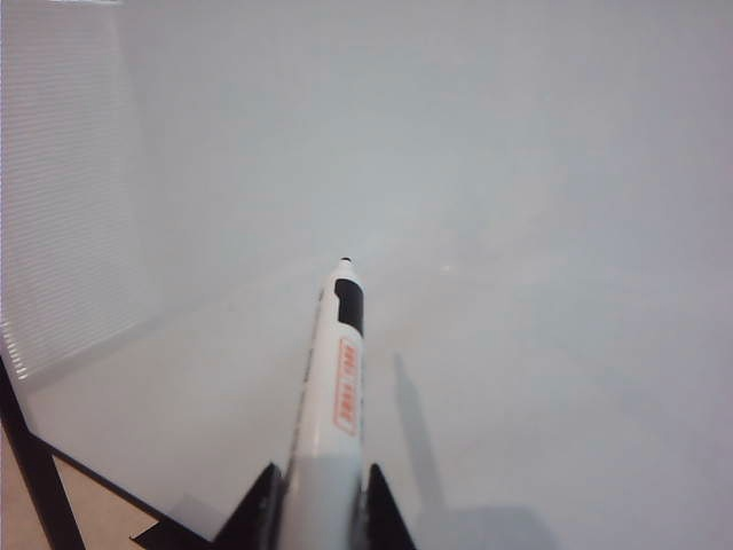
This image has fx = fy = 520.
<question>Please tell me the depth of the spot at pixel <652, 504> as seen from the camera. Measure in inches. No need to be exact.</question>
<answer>Estimated at 10 in.</answer>
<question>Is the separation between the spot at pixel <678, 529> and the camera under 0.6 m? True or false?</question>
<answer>true</answer>
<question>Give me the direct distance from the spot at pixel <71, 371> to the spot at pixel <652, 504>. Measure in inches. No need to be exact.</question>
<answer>About 22 in.</answer>
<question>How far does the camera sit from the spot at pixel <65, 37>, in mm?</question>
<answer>It's about 382 mm away.</answer>
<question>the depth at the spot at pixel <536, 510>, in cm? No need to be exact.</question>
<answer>Looks like 30 cm.</answer>
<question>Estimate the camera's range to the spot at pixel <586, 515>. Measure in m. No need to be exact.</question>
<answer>About 0.28 m.</answer>
